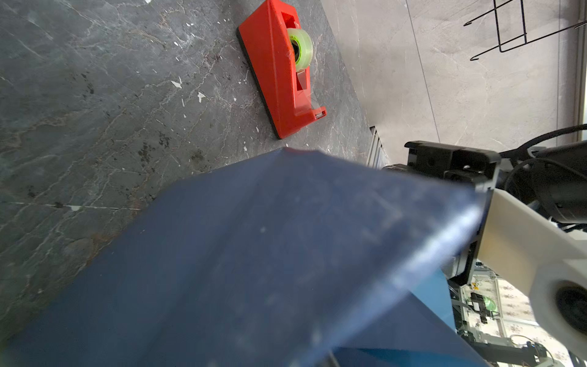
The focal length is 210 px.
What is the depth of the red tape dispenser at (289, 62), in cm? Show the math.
Actual size ≈ 8.2 cm
Opposite edges: (255, 76), (312, 54)
Size in the image = √((312 - 255)² + (76 - 54)²) = 61 px
Distance = focal length · actual size / size in the image = 210 · 8.2 / 61 = 28.2 cm
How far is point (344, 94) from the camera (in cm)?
57.6
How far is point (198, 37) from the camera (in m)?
0.233
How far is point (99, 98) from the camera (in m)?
0.156
